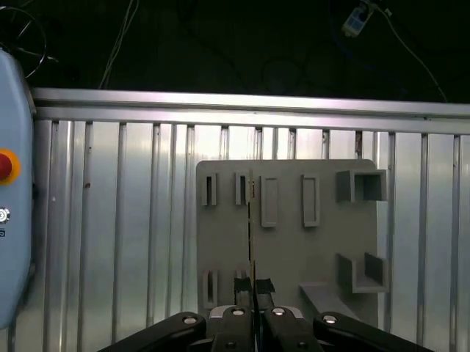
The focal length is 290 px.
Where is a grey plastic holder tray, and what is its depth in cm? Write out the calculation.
Pixel: (304, 229)
Edge pixels: (198, 243), (376, 242)
Size in the image = √((376 − 198)² + (243 − 242)²) = 178 px
Actual size ≈ 20.7 cm
Depth = focal length × actual size / size in the image = 290 × 20.7 / 178 = 33.7 cm
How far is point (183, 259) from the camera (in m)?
0.34
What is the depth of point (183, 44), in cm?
117.7
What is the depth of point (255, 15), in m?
1.18
